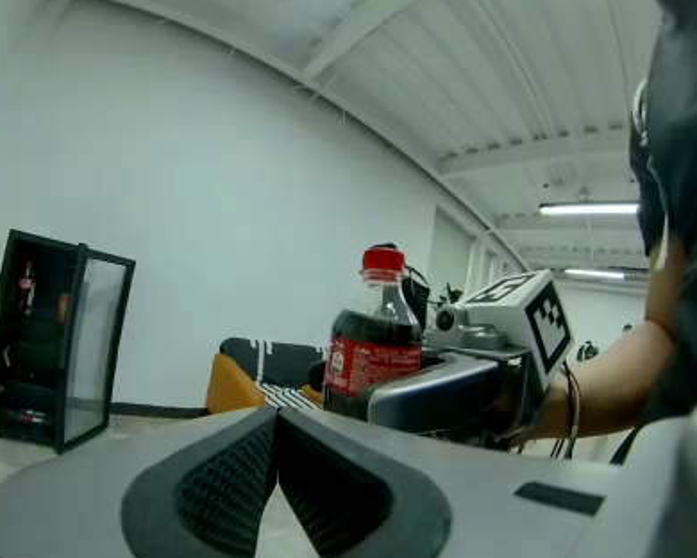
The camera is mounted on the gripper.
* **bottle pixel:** (372, 353)
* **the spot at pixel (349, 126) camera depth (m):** 2.3
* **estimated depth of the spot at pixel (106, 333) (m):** 1.0
